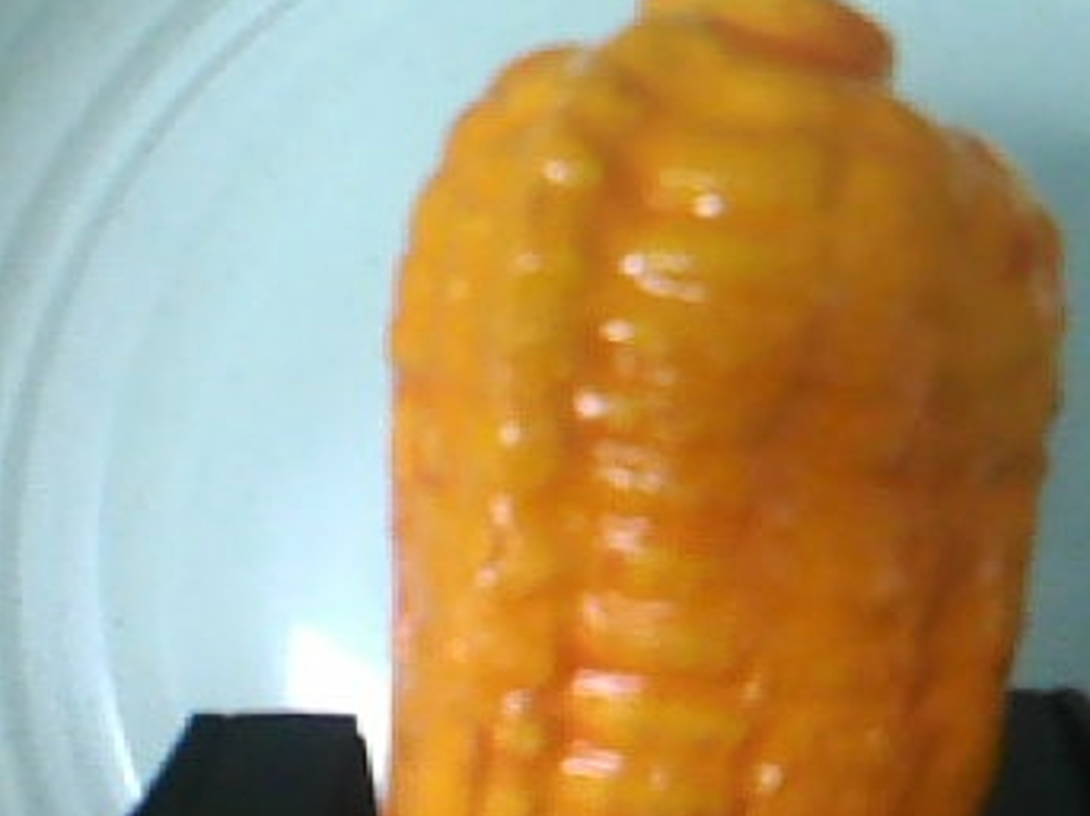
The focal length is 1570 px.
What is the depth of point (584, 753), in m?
0.08
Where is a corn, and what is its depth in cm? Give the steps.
Pixel: (705, 626)
Edges: (395, 574), (1025, 608)
Span in pixels = sqrt((1025 - 395)^2 + (608 - 574)^2) = 631 px
Real span: about 3.6 cm
Distance from the camera = focal length * real span / span in pixels = 1570 * 3.6 / 631 = 9.0 cm
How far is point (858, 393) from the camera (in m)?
0.08
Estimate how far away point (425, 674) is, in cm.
8.8
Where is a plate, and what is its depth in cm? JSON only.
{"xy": [7, 304], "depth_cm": 18.3}
